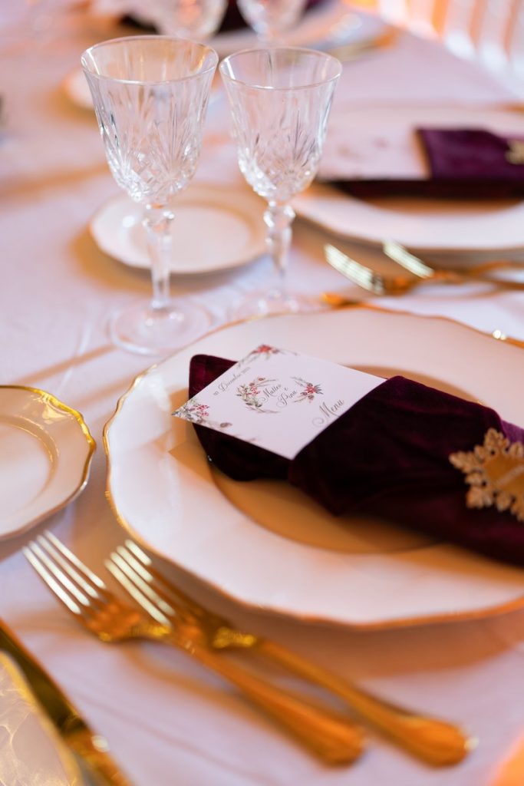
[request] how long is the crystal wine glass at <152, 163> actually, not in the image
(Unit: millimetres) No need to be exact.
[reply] 185 millimetres
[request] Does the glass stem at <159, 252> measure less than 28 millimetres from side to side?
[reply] Yes
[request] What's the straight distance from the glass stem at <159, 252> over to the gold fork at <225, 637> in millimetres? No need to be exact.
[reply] 269 millimetres
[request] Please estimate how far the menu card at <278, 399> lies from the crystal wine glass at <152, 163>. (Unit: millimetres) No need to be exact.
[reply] 166 millimetres
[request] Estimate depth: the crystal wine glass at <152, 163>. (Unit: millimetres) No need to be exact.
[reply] 635 millimetres
